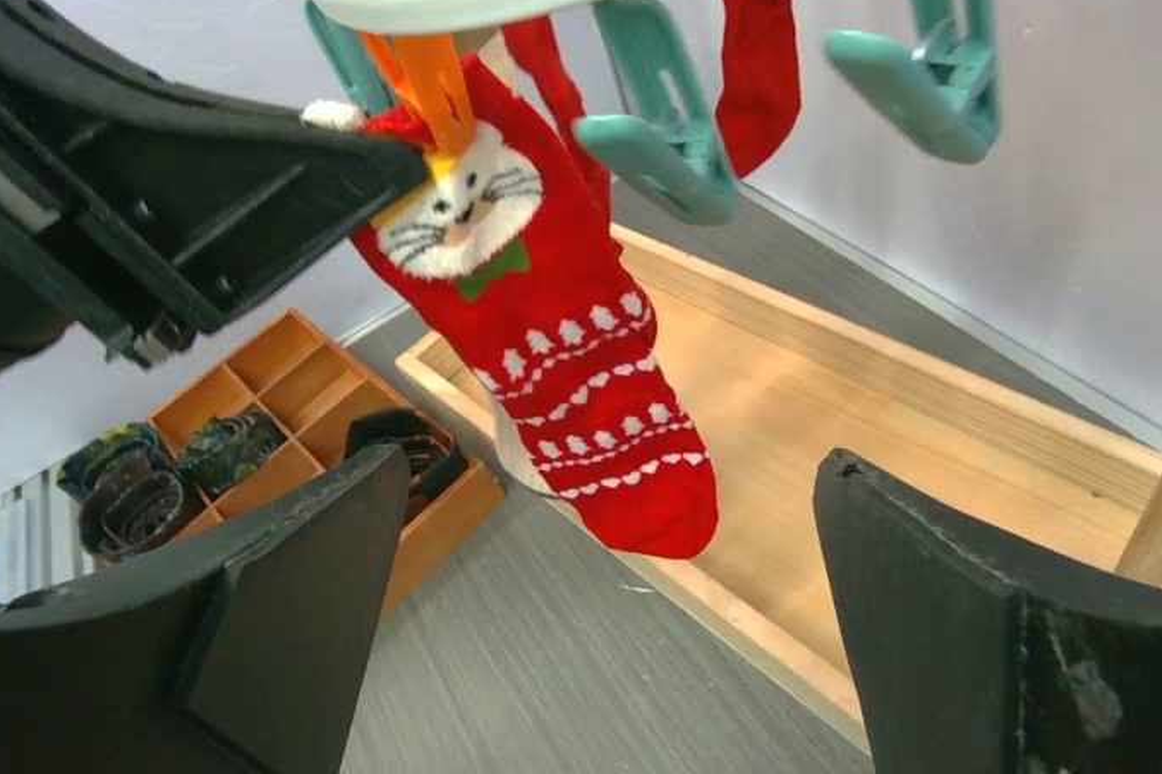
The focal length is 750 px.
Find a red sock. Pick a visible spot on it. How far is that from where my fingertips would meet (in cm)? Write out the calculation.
Where the fingertips would meet: at (604, 461), depth ≈ 14.9 cm
Red sock: at (493, 251), depth ≈ 26.3 cm
Forward = object depth − fingertip depth = 26.3 − 14.9 = 11.4 cm
Right of the fingertips ≈ -4.2 cm
Down from the fingertips ≈ -6.1 cm
Straight-line distance = √(forward² + right² + down²) = √(11.4² + (-4.2)² + (-6.1)²) = 13.6 cm
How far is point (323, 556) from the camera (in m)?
0.11
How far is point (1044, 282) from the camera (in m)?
0.53
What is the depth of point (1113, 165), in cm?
43.4
